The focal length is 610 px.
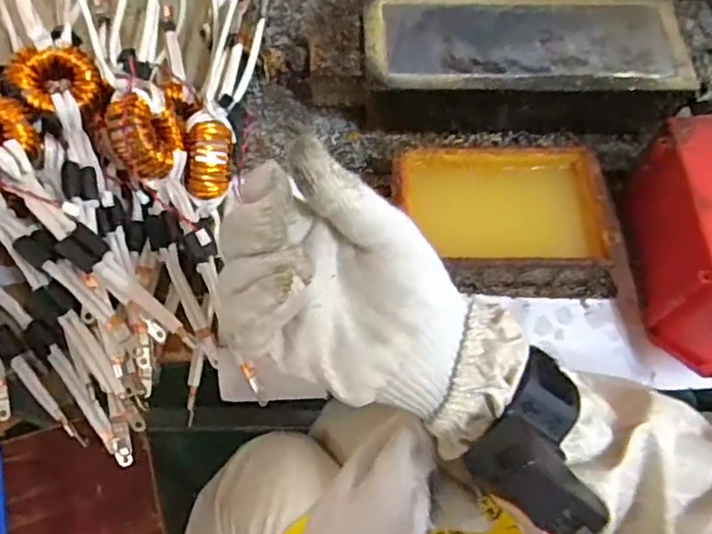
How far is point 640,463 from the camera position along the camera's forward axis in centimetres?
29.3

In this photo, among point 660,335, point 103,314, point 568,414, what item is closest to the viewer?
point 568,414

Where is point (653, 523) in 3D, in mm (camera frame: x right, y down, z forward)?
(142, 122, 293)

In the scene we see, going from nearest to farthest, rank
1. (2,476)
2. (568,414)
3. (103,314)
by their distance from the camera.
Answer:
(568,414)
(103,314)
(2,476)

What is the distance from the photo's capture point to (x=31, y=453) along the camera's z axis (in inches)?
26.56

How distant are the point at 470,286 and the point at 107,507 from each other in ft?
1.455

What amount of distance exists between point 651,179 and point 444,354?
1.402ft

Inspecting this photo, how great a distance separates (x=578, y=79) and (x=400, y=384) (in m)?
0.475

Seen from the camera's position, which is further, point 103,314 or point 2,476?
point 2,476

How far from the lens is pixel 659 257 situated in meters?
0.603

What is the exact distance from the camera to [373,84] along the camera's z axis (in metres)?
0.628

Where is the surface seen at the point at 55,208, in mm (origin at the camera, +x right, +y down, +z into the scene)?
(-244, -48, 499)

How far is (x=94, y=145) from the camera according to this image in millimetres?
601

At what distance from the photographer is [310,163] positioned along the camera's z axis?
0.270m

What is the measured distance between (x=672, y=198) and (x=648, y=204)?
41 mm

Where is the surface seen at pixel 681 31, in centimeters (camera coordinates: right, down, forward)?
(35.1, -25.4, 66.3)

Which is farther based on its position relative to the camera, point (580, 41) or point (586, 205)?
point (580, 41)

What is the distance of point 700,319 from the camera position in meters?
0.536

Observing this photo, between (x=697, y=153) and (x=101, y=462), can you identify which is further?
(x=101, y=462)

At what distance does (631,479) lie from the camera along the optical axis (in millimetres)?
292

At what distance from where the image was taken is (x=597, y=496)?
0.928 ft

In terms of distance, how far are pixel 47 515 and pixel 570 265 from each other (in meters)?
0.588

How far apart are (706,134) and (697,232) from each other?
0.336ft
